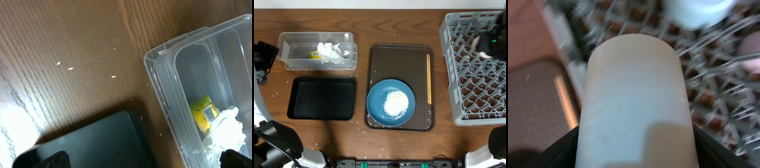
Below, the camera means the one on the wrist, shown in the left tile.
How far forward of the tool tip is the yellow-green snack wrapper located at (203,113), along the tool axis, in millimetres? 196
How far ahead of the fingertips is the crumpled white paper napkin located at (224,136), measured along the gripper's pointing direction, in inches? 7.1
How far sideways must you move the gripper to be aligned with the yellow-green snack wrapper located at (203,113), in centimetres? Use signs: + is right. 10.6
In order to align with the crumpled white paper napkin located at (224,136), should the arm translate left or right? right
